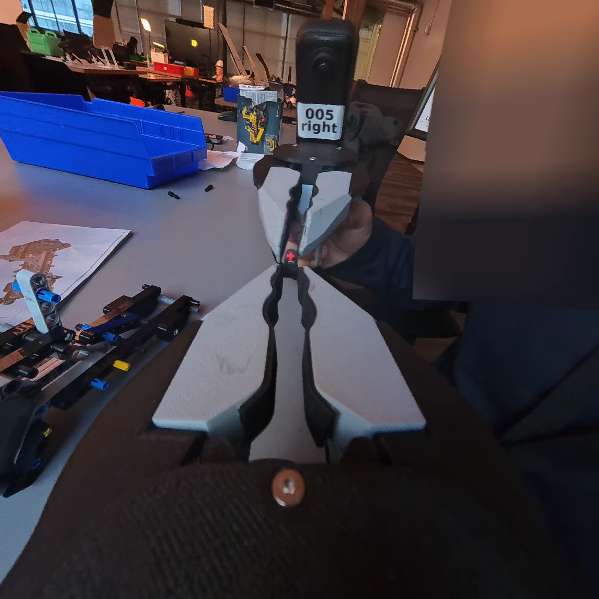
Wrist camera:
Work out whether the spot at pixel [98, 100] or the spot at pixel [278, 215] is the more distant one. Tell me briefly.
The spot at pixel [98, 100], I'd say.

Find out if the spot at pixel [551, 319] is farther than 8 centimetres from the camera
Yes

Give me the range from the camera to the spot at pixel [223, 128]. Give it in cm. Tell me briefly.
Close to 113.0 centimetres.

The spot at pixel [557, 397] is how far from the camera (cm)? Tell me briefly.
Roughly 17.9 centimetres from the viewpoint.

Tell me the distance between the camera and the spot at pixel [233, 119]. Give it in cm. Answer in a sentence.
It's roughly 131.1 centimetres from the lens.

